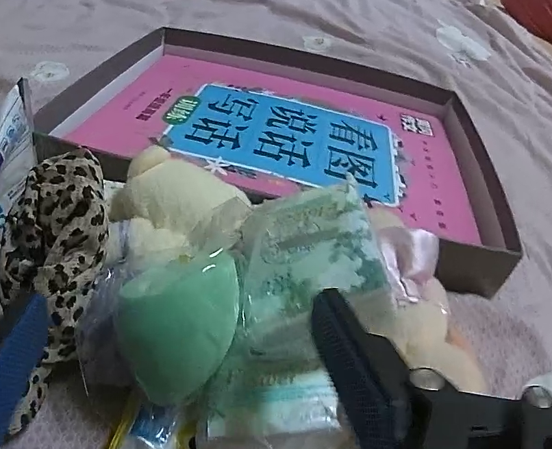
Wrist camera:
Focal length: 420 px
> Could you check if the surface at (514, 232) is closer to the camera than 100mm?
no
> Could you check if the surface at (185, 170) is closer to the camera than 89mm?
no
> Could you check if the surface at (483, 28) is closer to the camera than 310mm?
no
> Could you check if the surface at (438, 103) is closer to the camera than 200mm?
no
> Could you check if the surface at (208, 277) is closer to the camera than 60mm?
no
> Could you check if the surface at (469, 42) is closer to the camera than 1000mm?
yes
